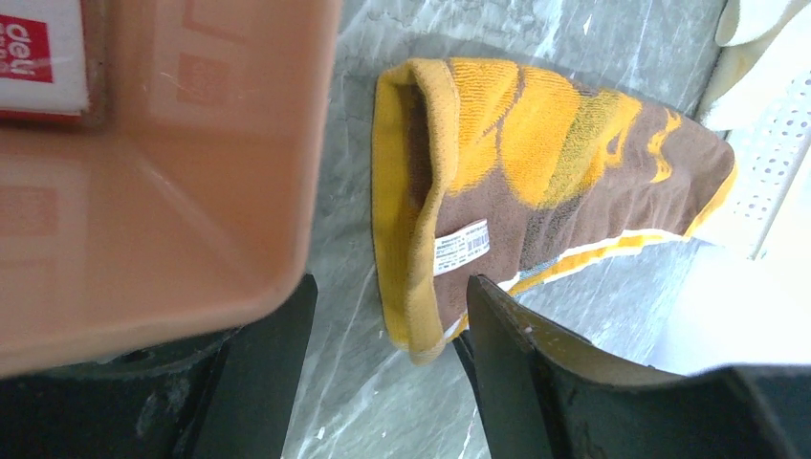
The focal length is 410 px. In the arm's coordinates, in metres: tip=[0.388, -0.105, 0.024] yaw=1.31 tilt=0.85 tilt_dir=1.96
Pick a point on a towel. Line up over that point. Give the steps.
Towel: pixel (525, 155)
Spot straight below the gripper: (352, 259)
Gap right in the image ≈ 0.097 m
Gap up in the image ≈ 0.029 m
Image right, in the arm's axes = (cos(yaw), sin(yaw)) = (cos(1.31), sin(1.31)) = (0.258, 0.966)
Image up, in the arm's axes = (-sin(yaw), cos(yaw)) = (-0.966, 0.258)
Move = gap right × image right + gap up × image up = 0.097 × (0.258, 0.966) + 0.029 × (-0.966, 0.258) = (-0.003, 0.101) m
New position = tip + move = (0.388, -0.105) + (-0.003, 0.101) = (0.385, -0.004) m
Distance to move = √((-0.003)² + 0.101²) = 0.101 m
Lined up before the move (within 0.02 m)? 0.101 ≥ 0.02, so no
